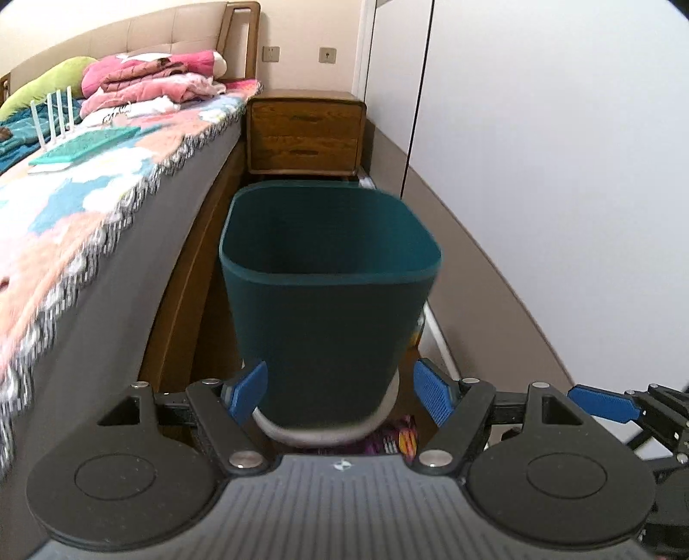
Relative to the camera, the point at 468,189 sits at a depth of 56.8 centimeters.
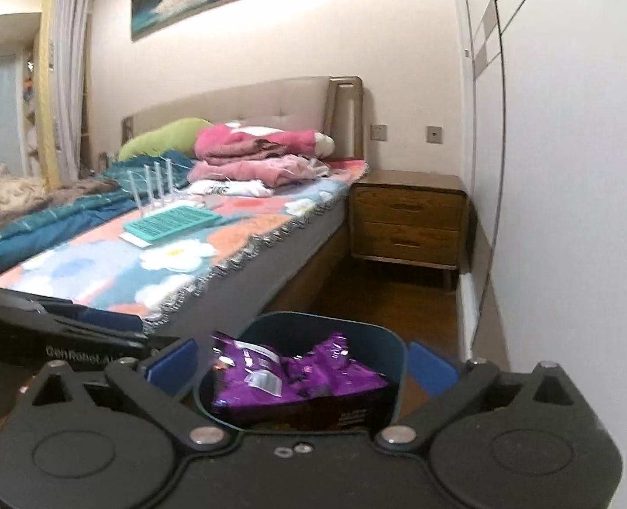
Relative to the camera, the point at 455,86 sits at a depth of 129.0 centimeters.
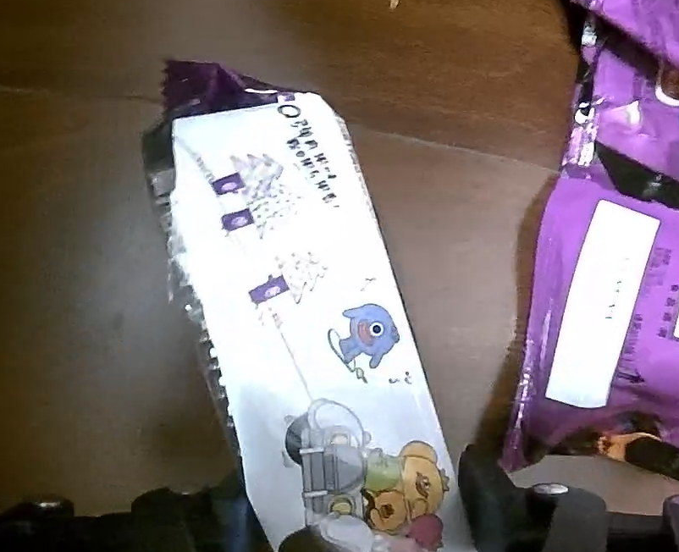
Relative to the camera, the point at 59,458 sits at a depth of 16.5 centimeters.
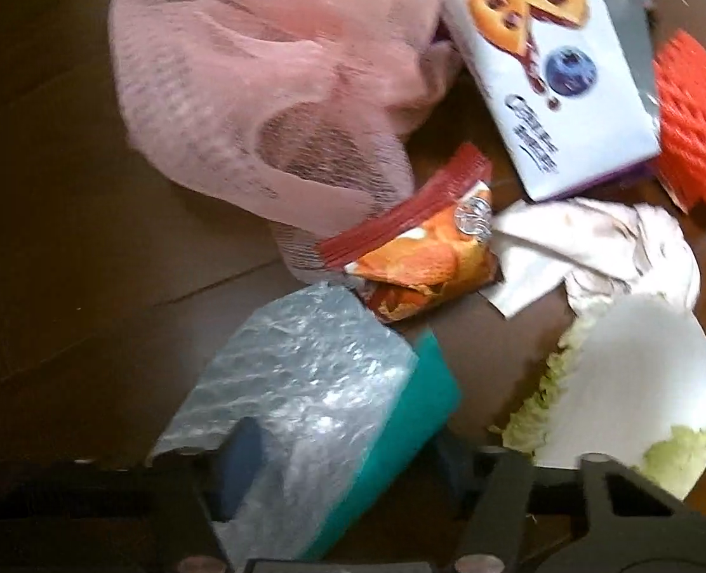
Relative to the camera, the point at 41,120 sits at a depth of 19.3 centimeters.
